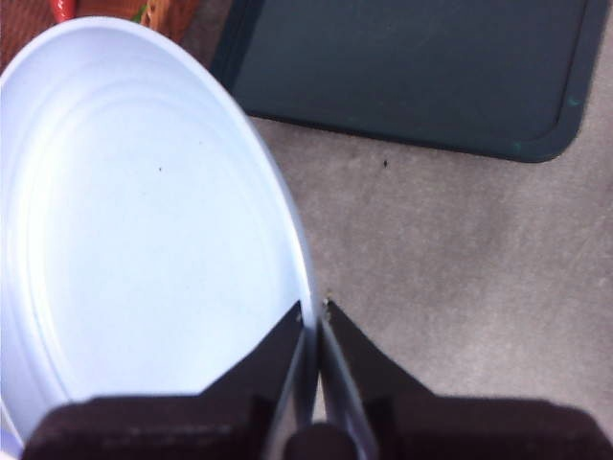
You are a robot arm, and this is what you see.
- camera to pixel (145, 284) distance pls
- 18.5 cm
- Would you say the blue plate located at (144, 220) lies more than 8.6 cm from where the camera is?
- yes
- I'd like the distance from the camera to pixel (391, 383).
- 8.4 cm
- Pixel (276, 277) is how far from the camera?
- 14.8 cm
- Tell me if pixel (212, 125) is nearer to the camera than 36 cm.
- yes
